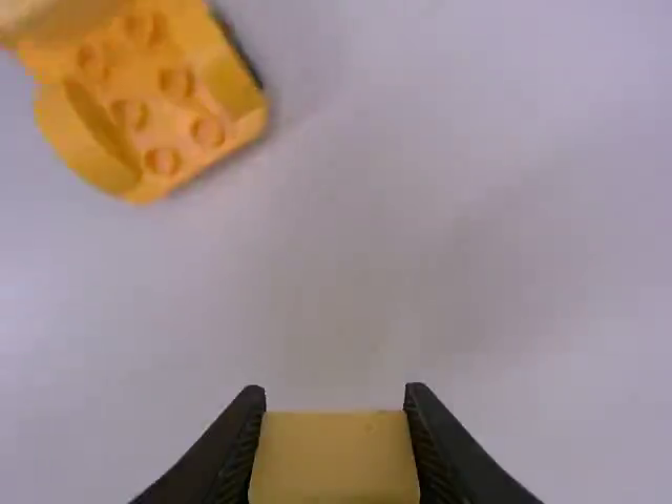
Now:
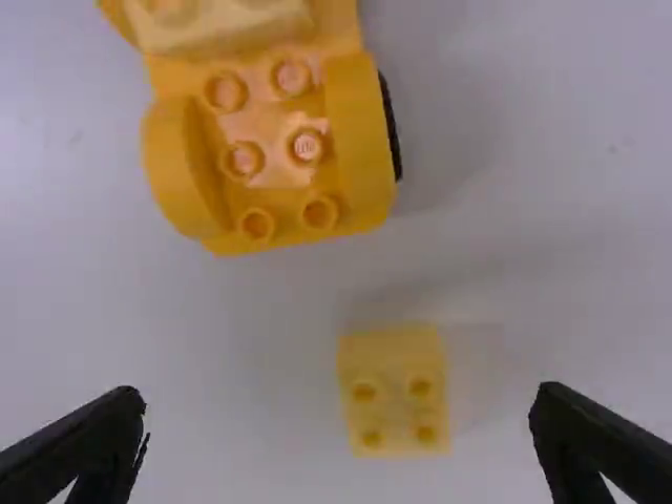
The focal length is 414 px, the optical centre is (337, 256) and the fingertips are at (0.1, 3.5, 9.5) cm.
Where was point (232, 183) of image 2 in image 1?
[129, 132]
